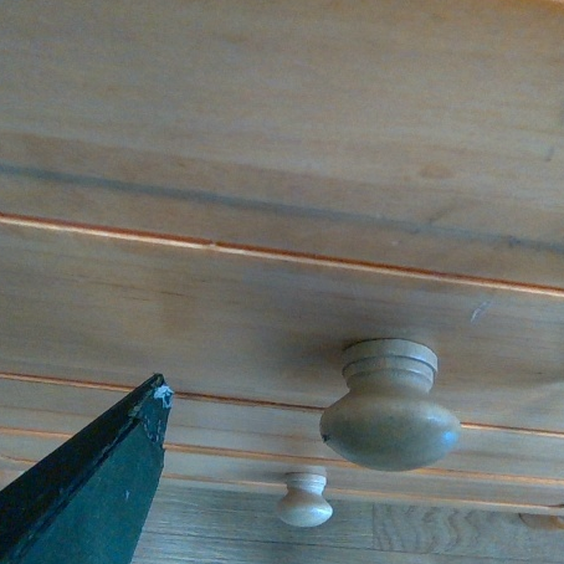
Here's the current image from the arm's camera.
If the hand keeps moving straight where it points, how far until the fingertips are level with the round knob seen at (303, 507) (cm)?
5.6 cm or so.

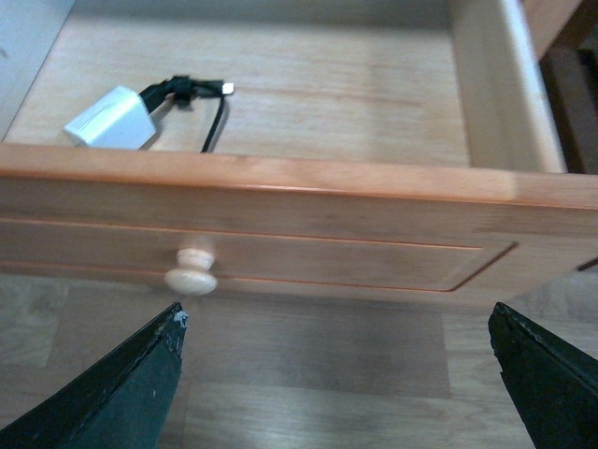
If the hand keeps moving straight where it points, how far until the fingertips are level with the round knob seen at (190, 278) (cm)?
7.0 cm or so.

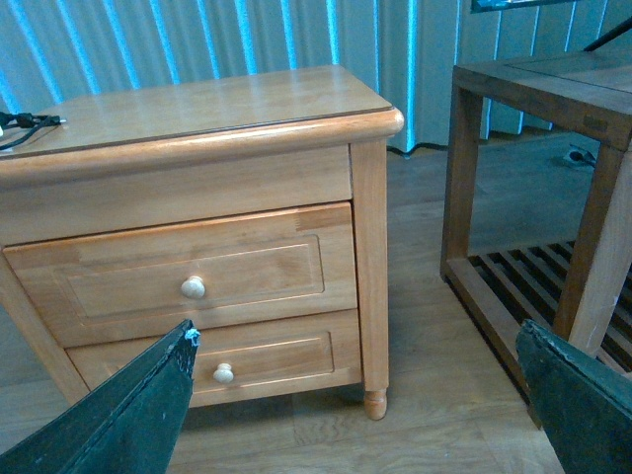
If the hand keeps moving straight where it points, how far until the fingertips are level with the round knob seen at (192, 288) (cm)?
27.3 cm or so.

